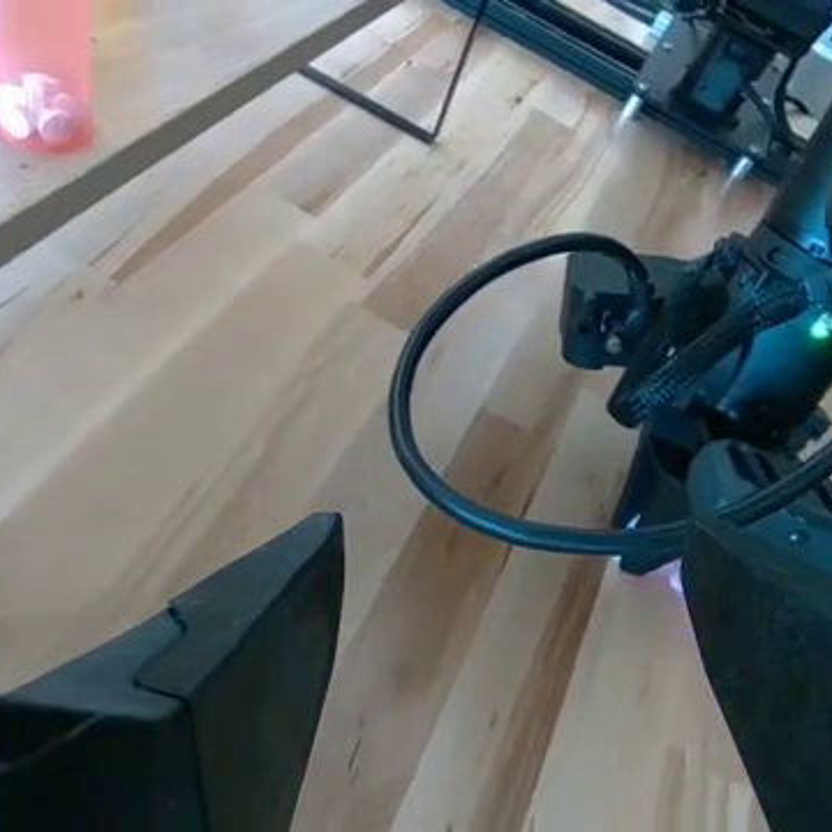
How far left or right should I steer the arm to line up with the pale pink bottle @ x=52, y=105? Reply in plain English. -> Measured sideways from the fingers, the position of the pale pink bottle @ x=52, y=105 is 111 millimetres left.
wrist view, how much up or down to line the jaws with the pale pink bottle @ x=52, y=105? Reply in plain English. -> In the wrist camera image, the vertical offset of the pale pink bottle @ x=52, y=105 from the gripper's pointing line is 66 millimetres up.
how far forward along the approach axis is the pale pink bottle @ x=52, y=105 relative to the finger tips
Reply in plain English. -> The pale pink bottle @ x=52, y=105 lies ahead of the gripper tips, along the gripper axis, by 101 millimetres.
